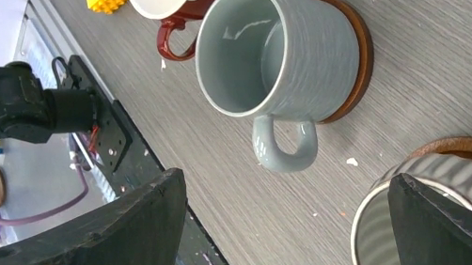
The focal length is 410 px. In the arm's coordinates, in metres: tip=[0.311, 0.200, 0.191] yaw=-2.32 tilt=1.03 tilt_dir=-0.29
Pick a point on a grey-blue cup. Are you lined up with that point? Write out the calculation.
Grey-blue cup: at (254, 69)
Going straight down, the gripper lands at: (433, 155)
Error right in the picture ≈ -0.150 m
Error up in the picture ≈ 0.071 m
Picture right, in the arm's axes = (cos(yaw), sin(yaw)) = (cos(-2.32), sin(-2.32)) = (-0.681, -0.732)
Picture up, in the arm's axes = (-sin(yaw), cos(yaw)) = (0.732, -0.681)
Move = error right * picture right + error up * picture up = -0.150 * (-0.681, -0.732) + 0.071 * (0.732, -0.681) = (0.154, 0.061) m
New position = tip + move = (0.311, 0.200) + (0.154, 0.061) = (0.465, 0.261) m
Distance to move = sqrt(0.154^2 + 0.061^2) = 0.166 m
Lined up (within 0.02 m)? 0.166 >= 0.02, so no
